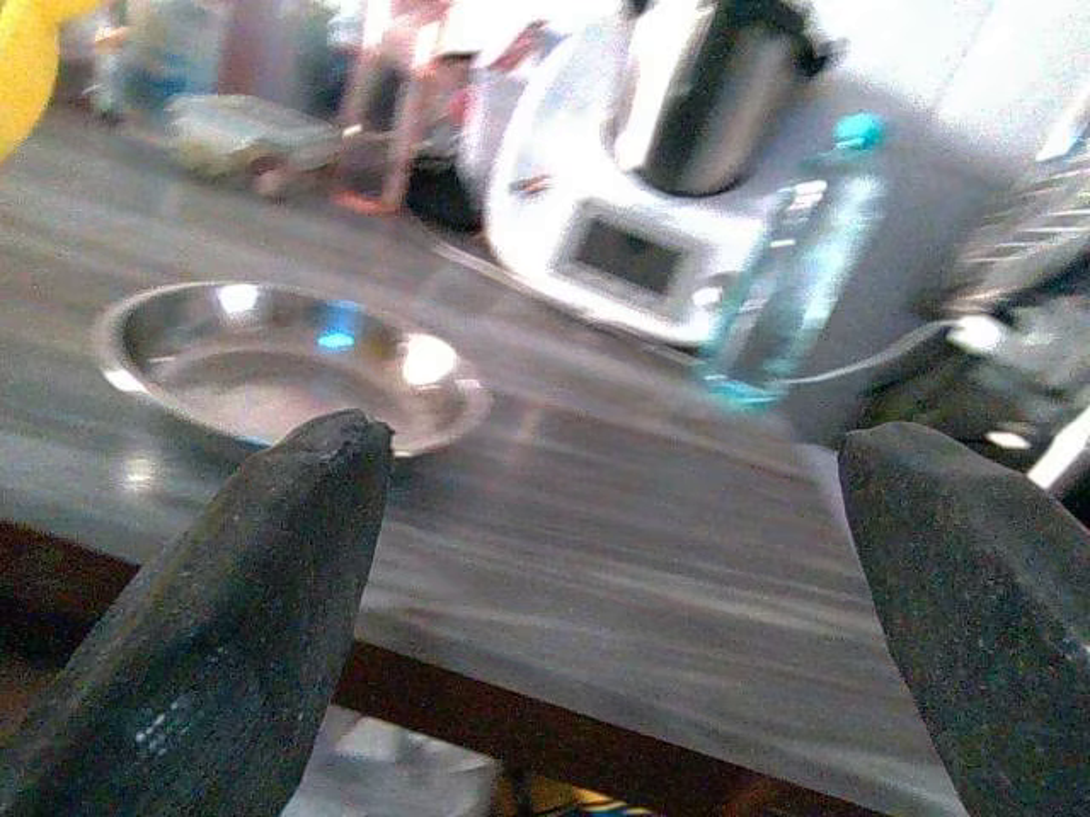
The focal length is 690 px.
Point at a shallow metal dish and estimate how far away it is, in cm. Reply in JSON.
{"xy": [247, 361], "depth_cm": 32.2}
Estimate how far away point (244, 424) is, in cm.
28.3
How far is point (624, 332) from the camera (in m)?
0.612
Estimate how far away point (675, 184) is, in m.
0.623
